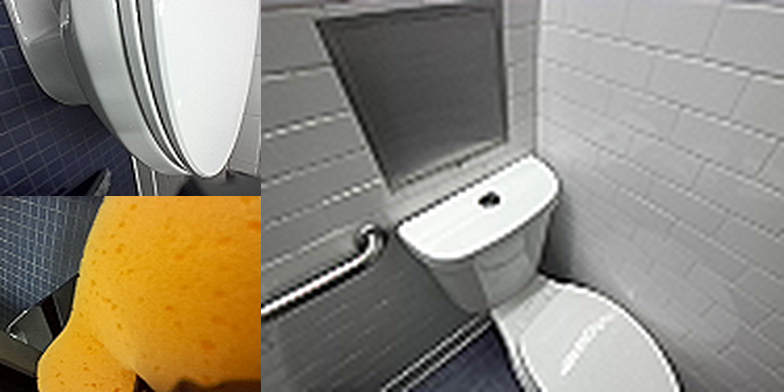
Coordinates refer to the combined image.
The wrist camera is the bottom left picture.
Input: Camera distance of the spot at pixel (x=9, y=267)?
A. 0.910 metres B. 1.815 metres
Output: A
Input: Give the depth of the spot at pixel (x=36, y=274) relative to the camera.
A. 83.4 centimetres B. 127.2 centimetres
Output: A
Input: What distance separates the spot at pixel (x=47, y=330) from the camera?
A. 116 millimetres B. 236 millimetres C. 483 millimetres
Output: C
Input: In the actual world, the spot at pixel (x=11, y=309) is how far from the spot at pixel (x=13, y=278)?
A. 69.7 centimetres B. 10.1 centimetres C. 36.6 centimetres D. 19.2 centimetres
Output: D
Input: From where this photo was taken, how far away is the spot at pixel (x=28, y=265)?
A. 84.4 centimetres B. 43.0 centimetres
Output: A
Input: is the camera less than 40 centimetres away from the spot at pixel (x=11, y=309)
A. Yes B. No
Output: B
